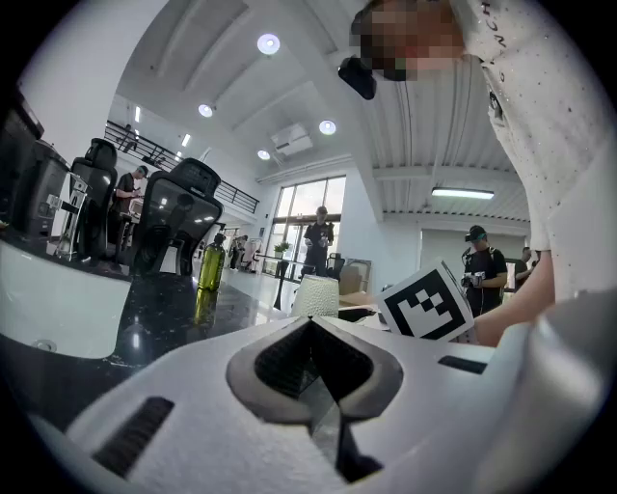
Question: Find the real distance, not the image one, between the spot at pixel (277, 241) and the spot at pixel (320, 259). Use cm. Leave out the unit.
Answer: 345.9

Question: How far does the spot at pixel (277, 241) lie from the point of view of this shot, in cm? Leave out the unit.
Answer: 517.1

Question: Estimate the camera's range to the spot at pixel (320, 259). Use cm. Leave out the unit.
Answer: 199.8

